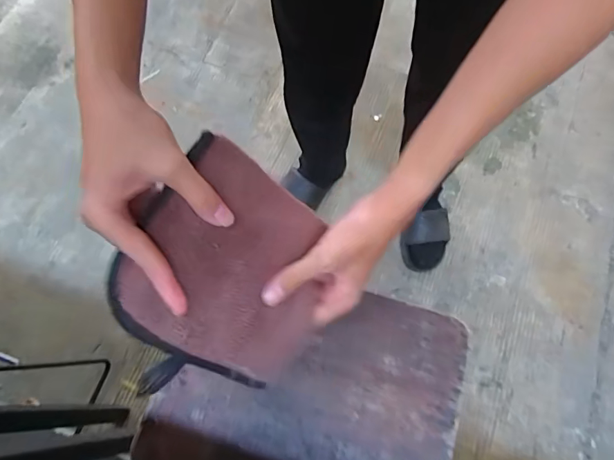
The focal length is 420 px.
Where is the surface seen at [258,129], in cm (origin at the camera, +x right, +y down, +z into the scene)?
(-13.1, -27.7, 117.0)

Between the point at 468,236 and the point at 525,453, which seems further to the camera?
the point at 468,236

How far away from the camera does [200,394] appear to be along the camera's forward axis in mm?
433

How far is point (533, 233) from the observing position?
1.011 m

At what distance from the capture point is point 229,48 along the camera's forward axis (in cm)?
126.6

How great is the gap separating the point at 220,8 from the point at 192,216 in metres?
1.215

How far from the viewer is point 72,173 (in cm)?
115.6

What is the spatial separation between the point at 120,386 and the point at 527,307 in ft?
3.026

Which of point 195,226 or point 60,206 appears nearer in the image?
point 195,226

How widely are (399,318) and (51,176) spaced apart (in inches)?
41.59

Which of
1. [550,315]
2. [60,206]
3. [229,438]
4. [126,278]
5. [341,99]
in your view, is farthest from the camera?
[60,206]

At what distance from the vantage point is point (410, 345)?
1.462ft

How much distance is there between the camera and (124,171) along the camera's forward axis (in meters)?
0.283

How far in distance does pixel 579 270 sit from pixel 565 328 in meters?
0.153

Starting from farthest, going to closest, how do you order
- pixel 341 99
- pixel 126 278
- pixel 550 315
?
pixel 550 315 > pixel 341 99 > pixel 126 278

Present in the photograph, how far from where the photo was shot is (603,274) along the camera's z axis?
37.78 inches

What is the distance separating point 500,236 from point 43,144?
4.006ft

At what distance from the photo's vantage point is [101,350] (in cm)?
97.7

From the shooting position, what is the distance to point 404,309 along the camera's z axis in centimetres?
45.9

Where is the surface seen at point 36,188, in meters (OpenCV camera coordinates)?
(-0.688, -0.106, 1.132)

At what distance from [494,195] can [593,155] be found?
30.5cm

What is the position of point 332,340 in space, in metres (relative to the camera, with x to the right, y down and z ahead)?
(0.028, 0.118, 0.452)

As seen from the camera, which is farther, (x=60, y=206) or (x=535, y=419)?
(x=60, y=206)
